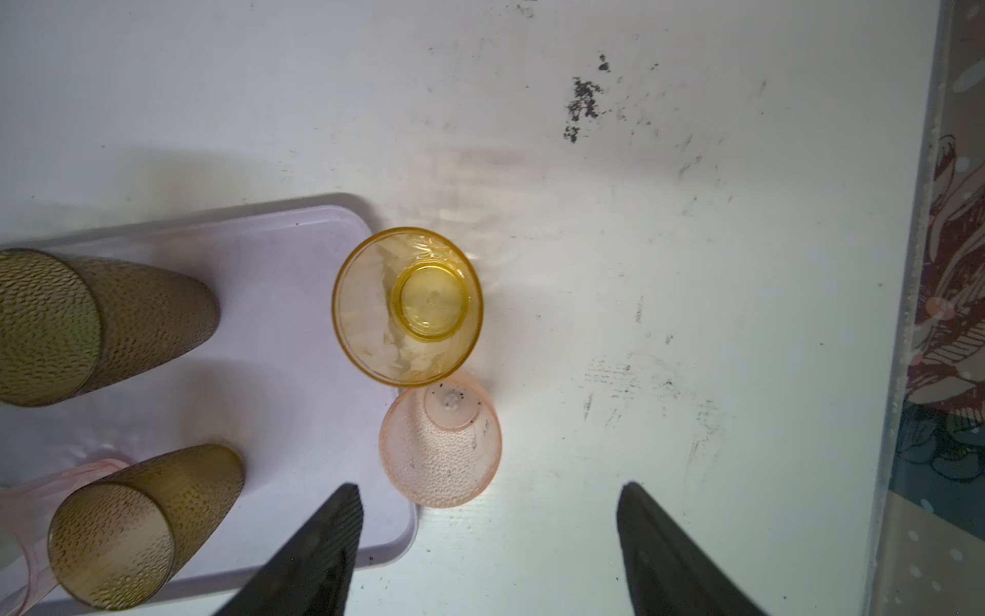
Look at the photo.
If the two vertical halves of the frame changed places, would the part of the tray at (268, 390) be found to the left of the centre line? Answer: No
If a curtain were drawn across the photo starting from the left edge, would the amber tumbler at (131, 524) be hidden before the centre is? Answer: Yes
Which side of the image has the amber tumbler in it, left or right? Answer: Left
